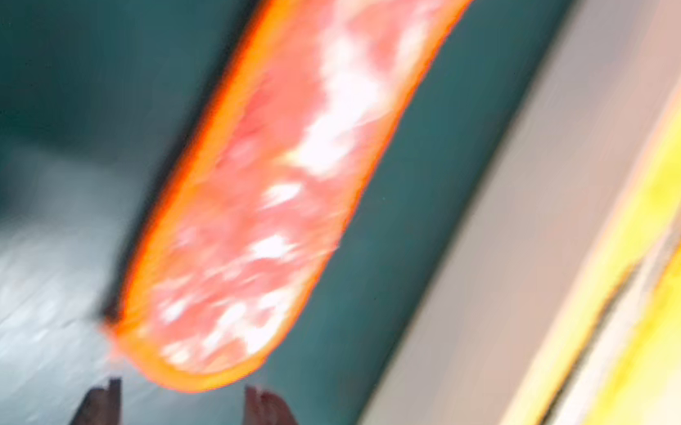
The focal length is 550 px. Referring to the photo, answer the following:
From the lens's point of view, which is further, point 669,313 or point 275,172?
point 669,313

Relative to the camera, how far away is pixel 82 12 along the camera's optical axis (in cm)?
9.4

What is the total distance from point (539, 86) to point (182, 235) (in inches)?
5.42

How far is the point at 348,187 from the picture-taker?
0.152 m

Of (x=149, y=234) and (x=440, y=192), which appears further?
(x=440, y=192)

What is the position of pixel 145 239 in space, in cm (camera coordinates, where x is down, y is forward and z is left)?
(0.6, 12.4, 4.5)

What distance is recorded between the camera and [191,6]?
10.9 cm

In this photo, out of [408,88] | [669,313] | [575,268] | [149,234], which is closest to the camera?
[149,234]

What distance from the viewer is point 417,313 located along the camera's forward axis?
0.213 meters

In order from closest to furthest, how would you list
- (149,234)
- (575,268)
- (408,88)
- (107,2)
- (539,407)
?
(107,2) → (149,234) → (408,88) → (575,268) → (539,407)

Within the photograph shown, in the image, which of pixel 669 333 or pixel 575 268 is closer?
pixel 575 268

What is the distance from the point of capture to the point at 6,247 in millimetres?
102

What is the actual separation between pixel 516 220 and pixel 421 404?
0.065 meters

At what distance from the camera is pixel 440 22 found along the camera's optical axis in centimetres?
14.9

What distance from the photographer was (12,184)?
98 millimetres

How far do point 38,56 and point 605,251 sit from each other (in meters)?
0.164

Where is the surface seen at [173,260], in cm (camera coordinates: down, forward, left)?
(1.1, 12.6, 3.9)

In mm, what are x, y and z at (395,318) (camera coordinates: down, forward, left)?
(32, 207, -16)

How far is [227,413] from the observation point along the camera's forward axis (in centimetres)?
16.8

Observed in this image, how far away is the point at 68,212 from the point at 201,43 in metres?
0.045

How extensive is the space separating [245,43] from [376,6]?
0.033m

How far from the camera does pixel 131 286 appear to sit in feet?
0.410

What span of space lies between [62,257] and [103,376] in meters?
0.035
